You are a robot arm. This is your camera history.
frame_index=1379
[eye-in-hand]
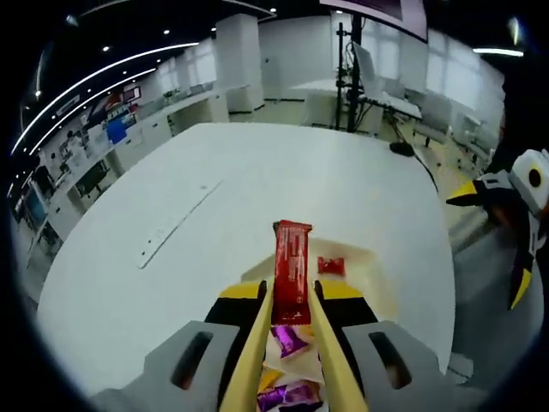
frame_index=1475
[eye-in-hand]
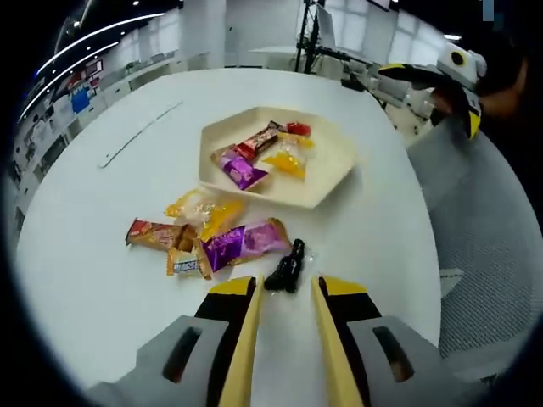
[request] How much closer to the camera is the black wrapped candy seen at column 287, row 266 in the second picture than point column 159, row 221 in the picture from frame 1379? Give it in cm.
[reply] 21.6 cm
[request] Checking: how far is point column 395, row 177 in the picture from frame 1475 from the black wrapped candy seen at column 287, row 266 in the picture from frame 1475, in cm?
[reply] 22.7 cm
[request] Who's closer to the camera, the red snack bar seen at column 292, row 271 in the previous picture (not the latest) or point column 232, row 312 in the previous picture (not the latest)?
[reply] point column 232, row 312 in the previous picture (not the latest)
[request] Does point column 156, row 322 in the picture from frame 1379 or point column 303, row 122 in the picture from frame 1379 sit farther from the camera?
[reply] point column 303, row 122 in the picture from frame 1379
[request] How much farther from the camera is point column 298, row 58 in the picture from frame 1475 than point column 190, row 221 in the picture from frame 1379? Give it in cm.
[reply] 96.7 cm
